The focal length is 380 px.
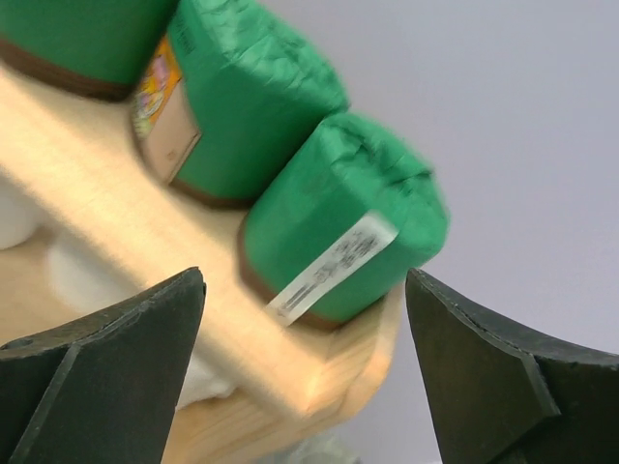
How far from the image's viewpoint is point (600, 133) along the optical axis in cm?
39.1

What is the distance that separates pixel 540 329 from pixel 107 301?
0.53m

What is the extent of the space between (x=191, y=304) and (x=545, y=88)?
413 mm

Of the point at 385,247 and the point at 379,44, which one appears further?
the point at 379,44

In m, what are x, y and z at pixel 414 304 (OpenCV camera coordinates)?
(0.035, 0.027, 0.137)

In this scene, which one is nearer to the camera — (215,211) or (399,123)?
(215,211)

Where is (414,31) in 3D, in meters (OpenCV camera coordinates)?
(0.102, -0.208, 0.396)

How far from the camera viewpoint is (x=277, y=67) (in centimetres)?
20.9

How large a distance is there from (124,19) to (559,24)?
0.38 metres

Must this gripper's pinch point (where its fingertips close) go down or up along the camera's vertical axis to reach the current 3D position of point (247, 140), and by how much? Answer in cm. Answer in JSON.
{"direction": "up", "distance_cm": 7.2}

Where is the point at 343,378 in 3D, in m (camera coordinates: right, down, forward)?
(0.016, 0.089, 0.227)

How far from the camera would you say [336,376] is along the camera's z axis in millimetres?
235

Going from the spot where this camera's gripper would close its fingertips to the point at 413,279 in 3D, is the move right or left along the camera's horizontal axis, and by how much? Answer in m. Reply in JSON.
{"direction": "right", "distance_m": 0.041}

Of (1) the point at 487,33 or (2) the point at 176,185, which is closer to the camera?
(2) the point at 176,185

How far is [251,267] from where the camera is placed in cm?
25.0

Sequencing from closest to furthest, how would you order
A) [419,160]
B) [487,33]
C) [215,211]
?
[419,160], [215,211], [487,33]

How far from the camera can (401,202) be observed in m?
0.22

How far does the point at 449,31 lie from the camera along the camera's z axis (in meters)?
0.39

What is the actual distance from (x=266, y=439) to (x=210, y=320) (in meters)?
0.10

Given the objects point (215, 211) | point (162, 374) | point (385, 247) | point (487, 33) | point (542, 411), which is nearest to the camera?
point (542, 411)

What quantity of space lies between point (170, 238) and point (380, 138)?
144mm

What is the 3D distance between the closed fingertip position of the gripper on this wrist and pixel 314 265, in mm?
76

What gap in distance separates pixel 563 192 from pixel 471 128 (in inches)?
5.05

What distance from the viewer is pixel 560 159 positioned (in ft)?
1.35

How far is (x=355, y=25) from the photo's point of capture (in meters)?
0.41

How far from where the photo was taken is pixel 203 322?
0.22m

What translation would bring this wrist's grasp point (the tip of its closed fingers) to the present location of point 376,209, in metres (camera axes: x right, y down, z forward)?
(0.037, -0.029, 0.052)
